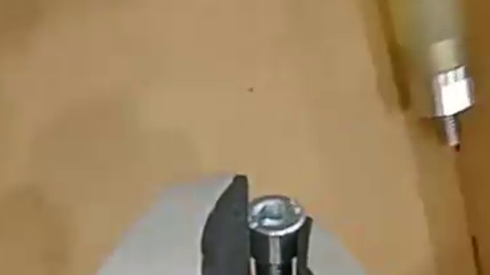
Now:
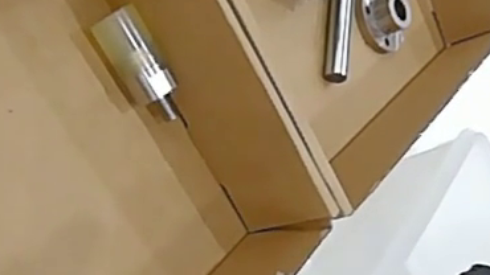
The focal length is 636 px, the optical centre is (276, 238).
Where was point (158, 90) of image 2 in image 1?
[449, 103]
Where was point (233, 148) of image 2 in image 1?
out of view
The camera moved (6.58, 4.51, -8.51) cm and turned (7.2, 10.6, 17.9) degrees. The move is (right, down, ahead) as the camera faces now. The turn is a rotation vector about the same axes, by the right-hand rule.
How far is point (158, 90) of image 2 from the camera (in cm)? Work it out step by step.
Same point in image 1: (449, 103)
Lens distortion: small
With the camera's turn undone = (449, 103) rotated by (-7.2, -10.6, -17.9) degrees = (292, 160)
Parallax in x = 292 - 158 = 134 px
Pixels from centre = 292 - 276 = 16 px
Depth = (focal length * move right - pixels from centre * move ahead) / parallax = (636 * 6.58 - 16 * (-8.51)) / 134 = (4184.88 - (-136.16)) / 134 = 4321.04 / 134 = 32.2 cm
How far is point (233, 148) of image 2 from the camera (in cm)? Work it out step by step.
Same point in image 1: out of view, so can't triangulate
Depth by eye: about 34.4 cm
